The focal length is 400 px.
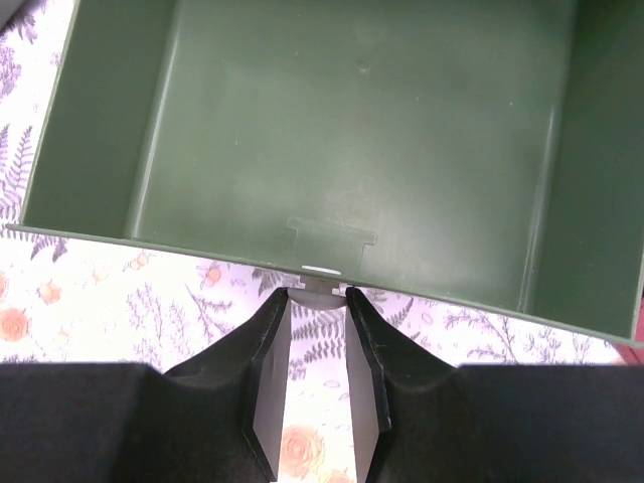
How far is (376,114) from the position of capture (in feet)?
0.571

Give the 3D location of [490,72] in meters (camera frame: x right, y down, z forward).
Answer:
(0.075, -0.077, 0.175)

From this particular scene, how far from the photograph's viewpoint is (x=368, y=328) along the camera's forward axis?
0.100 m

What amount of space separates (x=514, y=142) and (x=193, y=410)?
175 mm

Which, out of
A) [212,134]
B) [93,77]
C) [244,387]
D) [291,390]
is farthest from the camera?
[291,390]

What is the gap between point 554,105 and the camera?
0.571 feet

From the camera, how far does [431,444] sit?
0.044 meters

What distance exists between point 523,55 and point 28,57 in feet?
1.285

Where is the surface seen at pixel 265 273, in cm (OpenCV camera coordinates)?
(-4.6, 2.2, 32.2)

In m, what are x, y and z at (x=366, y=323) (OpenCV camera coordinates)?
(0.012, 0.020, 0.104)

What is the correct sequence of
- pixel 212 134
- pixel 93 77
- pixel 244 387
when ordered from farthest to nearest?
pixel 212 134 > pixel 93 77 > pixel 244 387

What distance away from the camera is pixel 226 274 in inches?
12.62

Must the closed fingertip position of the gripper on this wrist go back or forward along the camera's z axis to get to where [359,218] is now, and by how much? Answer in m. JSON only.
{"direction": "forward", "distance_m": 0.019}

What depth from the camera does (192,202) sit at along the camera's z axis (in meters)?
0.167

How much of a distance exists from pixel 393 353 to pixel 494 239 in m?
0.106

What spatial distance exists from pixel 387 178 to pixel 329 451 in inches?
9.24

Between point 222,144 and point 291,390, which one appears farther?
point 291,390

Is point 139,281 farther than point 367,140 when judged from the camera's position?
Yes

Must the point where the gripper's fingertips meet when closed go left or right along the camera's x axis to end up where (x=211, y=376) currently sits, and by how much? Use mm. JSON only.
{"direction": "left", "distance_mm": 18}

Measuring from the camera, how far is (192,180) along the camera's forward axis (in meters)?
0.168

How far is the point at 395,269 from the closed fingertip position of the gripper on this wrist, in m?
0.036

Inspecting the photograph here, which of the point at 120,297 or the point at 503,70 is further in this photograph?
the point at 120,297

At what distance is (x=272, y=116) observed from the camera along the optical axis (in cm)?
17.3

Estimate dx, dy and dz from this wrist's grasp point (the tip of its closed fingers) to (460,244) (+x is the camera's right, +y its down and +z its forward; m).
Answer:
(0.060, -0.020, 0.019)

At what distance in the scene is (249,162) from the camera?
0.561 ft

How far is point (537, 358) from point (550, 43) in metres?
0.236

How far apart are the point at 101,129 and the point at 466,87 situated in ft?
0.491
